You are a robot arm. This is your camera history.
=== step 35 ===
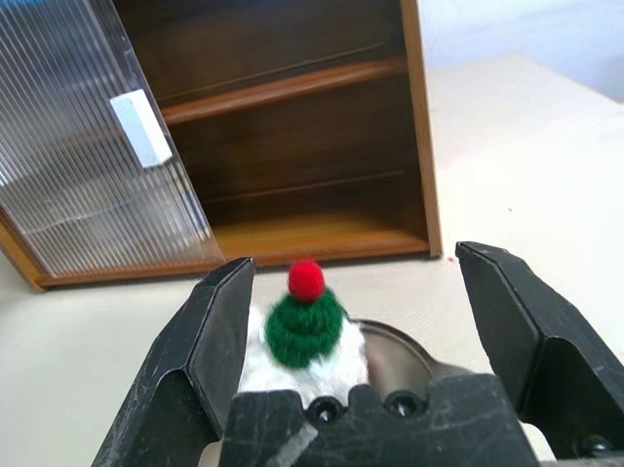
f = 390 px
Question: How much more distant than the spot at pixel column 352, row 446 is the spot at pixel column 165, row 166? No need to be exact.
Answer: About 28 centimeters.

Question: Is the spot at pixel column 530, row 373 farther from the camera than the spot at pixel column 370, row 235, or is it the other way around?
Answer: It would be the spot at pixel column 370, row 235.

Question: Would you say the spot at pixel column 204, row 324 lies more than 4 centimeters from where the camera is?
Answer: yes

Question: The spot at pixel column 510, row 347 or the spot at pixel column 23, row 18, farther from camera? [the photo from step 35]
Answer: The spot at pixel column 23, row 18 is deeper.

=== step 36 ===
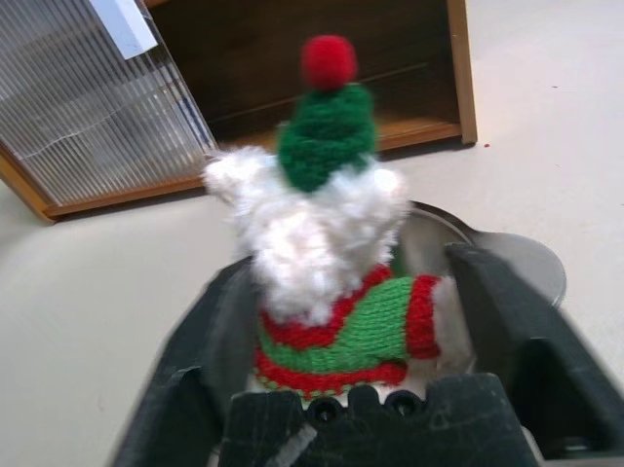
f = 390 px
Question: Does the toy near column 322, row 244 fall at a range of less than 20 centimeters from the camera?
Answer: yes

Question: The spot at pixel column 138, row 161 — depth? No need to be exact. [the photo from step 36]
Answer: 38 centimeters, roughly.

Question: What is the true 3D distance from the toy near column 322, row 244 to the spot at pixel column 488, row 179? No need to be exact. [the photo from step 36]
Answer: That's roughly 19 centimeters.

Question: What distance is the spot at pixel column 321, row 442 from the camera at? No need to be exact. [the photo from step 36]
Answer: The camera is 6 centimeters from the spot at pixel column 321, row 442.

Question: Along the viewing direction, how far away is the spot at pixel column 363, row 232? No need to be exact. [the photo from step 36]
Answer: Close to 12 centimeters.

